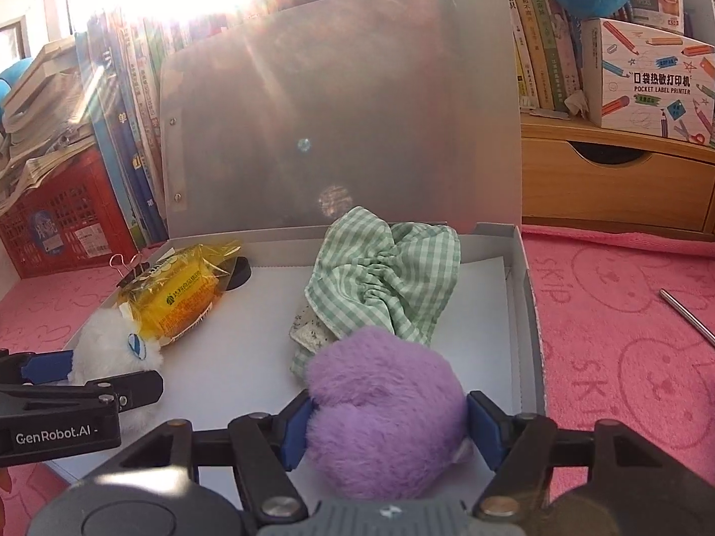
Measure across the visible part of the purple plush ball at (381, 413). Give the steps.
True size ≈ 5.3 cm
Edge pixels: (314, 413), (466, 414)
Size in pixels = √((466 - 314)² + (414 - 413)²) = 152 px
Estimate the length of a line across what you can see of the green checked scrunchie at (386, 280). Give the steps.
True size ≈ 7.3 cm
Edge pixels: (310, 279), (436, 323)
Size in pixels = √((436 - 310)² + (323 - 279)²) = 133 px
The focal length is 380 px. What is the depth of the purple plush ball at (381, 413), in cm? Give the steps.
Depth = focal length × true size / size in pixels = 380 × 5.3 / 152 = 13.2 cm
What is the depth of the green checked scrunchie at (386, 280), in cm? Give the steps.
Depth = focal length × true size / size in pixels = 380 × 7.3 / 133 = 20.9 cm
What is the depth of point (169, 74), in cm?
25.7
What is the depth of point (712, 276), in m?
0.23
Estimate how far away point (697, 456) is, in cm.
12.9
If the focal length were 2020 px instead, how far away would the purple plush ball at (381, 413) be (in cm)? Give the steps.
Depth = focal length × true size / size in pixels = 2020 × 5.3 / 152 = 70.4 cm
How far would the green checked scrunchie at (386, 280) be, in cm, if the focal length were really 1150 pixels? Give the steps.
Depth = focal length × true size / size in pixels = 1150 × 7.3 / 133 = 63.1 cm
